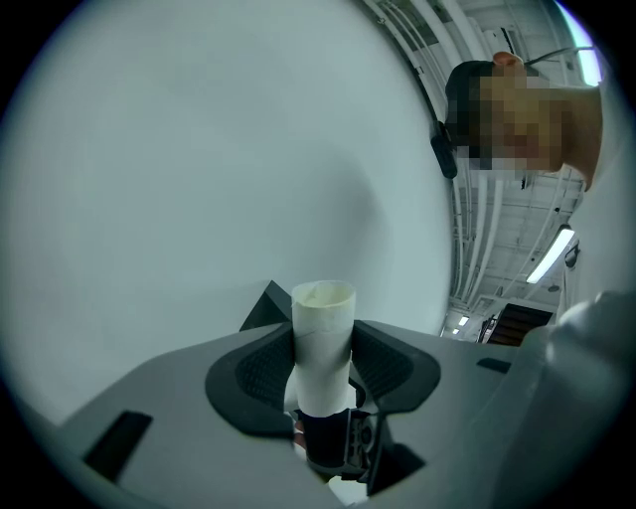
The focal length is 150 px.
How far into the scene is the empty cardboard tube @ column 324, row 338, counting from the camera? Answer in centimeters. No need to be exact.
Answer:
8
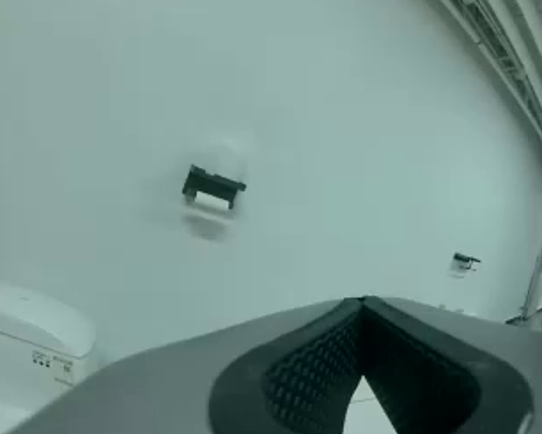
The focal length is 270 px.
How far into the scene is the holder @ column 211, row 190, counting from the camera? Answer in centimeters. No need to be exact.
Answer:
85
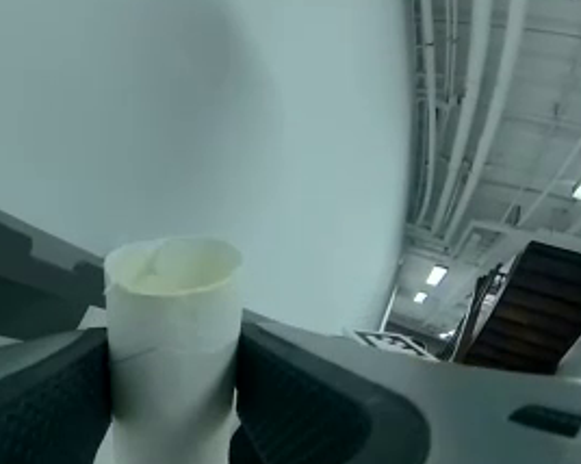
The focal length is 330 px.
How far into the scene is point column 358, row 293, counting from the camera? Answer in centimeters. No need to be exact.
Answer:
184
